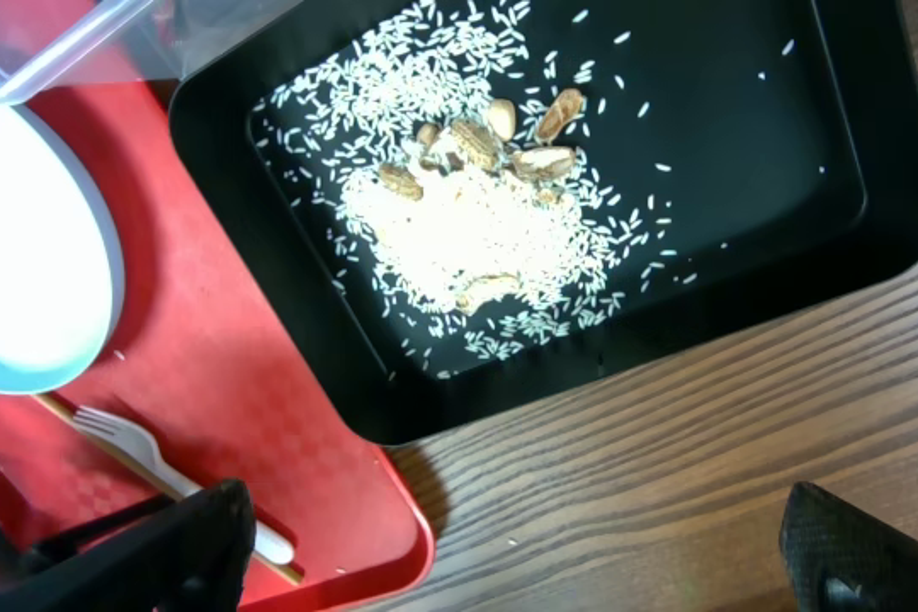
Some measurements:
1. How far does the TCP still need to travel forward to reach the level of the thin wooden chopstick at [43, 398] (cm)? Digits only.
21.1
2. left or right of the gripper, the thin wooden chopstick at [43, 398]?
left
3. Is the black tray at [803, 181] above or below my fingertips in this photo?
above
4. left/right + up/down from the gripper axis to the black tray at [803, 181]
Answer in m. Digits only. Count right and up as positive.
[0.123, 0.021]
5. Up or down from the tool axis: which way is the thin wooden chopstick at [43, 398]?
down
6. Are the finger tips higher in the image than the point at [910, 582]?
yes
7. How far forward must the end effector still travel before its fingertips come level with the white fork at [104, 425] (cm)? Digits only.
20.5
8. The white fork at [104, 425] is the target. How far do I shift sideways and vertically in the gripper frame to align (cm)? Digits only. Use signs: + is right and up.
[-25.9, -13.9]
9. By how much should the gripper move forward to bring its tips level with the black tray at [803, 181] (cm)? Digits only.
16.7
